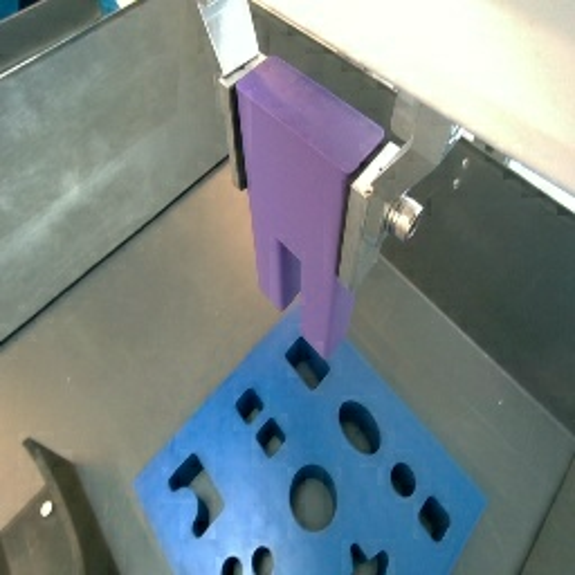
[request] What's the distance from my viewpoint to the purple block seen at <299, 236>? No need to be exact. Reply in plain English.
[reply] Its depth is about 14 cm.
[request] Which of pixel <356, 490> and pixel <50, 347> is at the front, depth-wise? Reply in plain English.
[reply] Pixel <356, 490> sits closer.
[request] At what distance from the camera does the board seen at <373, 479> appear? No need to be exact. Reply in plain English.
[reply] Maybe 31 cm.
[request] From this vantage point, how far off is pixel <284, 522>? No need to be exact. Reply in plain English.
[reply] It's about 30 cm away.
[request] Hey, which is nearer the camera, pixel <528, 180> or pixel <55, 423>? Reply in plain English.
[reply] Pixel <528, 180> is nearer the lens.
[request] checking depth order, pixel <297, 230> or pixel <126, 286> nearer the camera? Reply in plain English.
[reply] Should be pixel <297, 230>.
